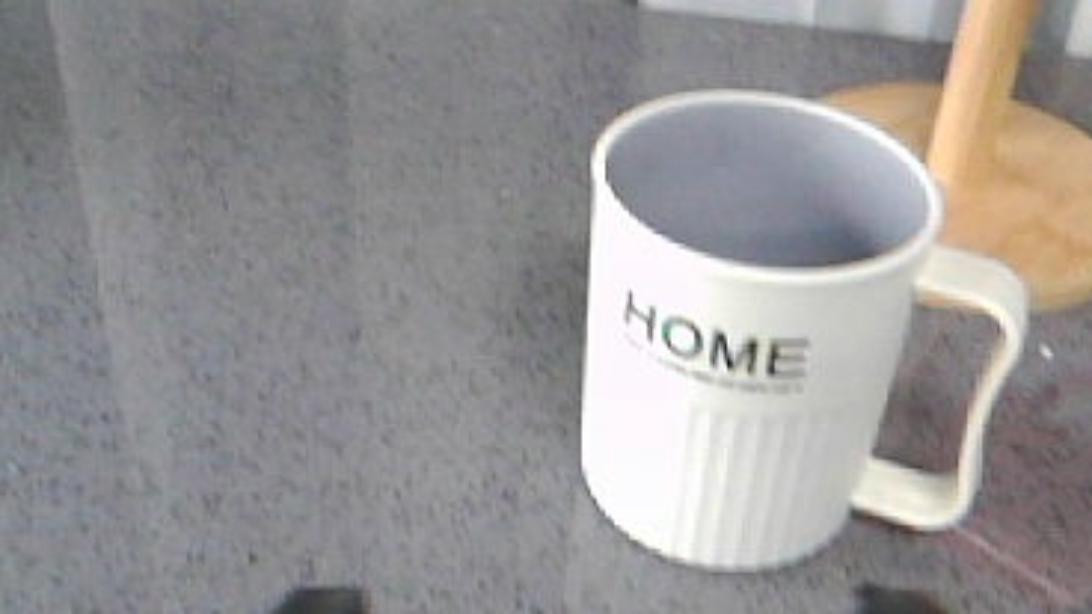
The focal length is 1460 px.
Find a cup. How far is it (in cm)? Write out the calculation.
Location: (764, 235)
Edges: (796, 559), (814, 102)
Span in pixels = √((814 − 796)² + (559 − 102)²) = 457 px
True span ≈ 11.8 cm
Depth = focal length × true span ÷ span in pixels = 1460 × 11.8 ÷ 457 = 37.7 cm
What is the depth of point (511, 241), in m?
0.489
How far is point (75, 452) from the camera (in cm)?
39.6
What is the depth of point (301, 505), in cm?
38.7
